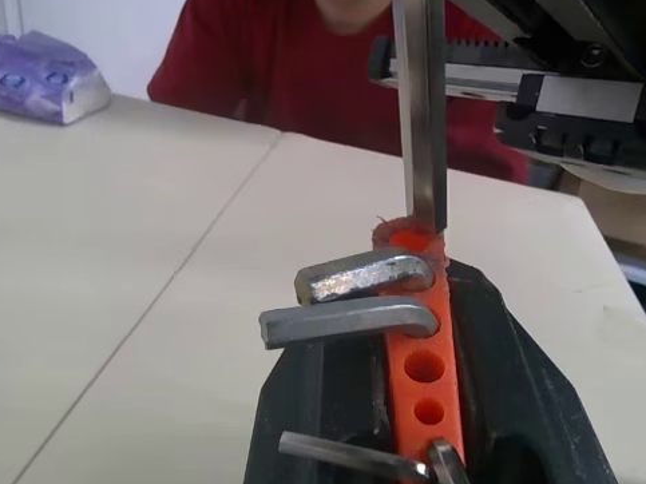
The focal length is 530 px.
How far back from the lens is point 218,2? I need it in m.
The camera sees point 218,2 at a depth of 0.713 metres.
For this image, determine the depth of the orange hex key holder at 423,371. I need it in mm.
Measured from the camera, the orange hex key holder at 423,371 is 67 millimetres away.
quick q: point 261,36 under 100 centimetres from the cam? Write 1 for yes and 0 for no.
1
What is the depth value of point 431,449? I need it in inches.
The camera is separated from point 431,449 by 2.3 inches.
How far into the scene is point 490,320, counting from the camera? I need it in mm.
From the lens, point 490,320 is about 72 millimetres away.
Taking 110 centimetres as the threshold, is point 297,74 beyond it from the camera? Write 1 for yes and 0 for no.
0
